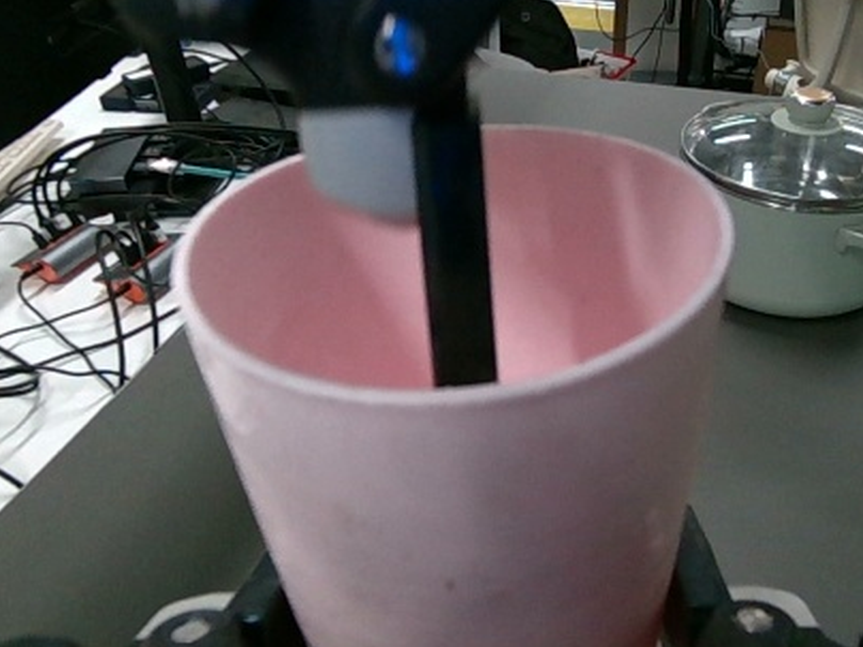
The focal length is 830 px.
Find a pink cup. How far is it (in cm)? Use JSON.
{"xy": [468, 537], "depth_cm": 8.7}
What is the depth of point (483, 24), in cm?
9.9
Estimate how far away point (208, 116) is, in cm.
112.5
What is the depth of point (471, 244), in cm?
11.3
